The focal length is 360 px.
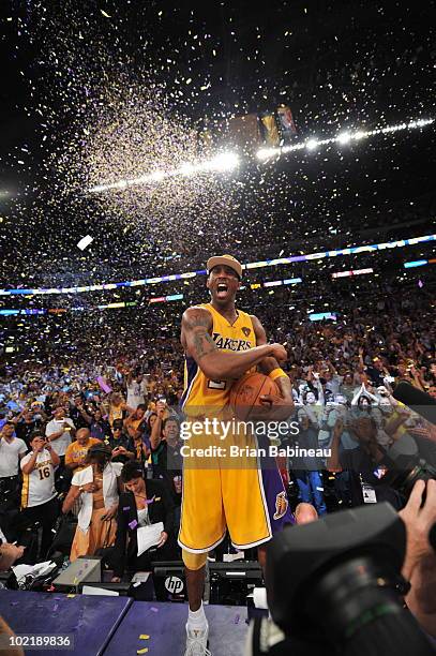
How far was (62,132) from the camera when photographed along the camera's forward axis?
10250 mm

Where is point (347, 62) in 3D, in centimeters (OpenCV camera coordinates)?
(389, -796, 1068)

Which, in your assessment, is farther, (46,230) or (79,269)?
(79,269)

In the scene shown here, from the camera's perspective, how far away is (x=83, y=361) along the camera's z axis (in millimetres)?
21453

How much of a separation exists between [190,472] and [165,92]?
1072cm

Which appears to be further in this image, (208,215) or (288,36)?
(208,215)

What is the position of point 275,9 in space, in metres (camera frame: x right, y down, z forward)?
(1.44, -7.95, 8.88)

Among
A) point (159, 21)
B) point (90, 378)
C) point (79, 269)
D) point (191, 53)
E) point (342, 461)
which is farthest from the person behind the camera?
point (79, 269)

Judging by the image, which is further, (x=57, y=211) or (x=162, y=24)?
(x=57, y=211)

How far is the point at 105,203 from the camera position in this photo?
19219mm

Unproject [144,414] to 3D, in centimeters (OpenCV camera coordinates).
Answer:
(-162, 189, 779)

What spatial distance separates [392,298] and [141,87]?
1622cm

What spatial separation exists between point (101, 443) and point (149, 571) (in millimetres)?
1948

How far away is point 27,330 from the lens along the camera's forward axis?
1129 inches

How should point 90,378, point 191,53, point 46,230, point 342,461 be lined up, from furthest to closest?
point 46,230
point 90,378
point 191,53
point 342,461

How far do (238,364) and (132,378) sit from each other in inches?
367

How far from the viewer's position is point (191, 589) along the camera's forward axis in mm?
2055

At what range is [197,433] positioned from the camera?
83.7 inches

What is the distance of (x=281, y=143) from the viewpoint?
14883 mm

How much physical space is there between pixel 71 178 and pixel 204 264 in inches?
499

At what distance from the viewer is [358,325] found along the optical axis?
16.7 metres

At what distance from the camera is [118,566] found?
3.64m

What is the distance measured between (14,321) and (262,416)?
31868 millimetres
